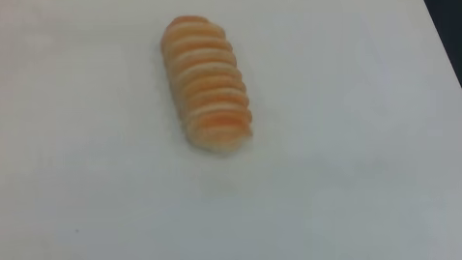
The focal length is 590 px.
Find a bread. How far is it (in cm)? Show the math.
Pixel: (205, 84)
Endpoints: (171, 95), (240, 73)
Span in the image = sqrt((240 - 171)^2 + (95 - 73)^2) = 72 px
Real span ≈ 6.4 cm
Depth = focal length * real span / span in the image = 590 * 6.4 / 72 = 52.4 cm
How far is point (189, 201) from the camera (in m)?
0.487
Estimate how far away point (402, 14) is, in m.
0.612
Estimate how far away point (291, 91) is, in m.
0.553
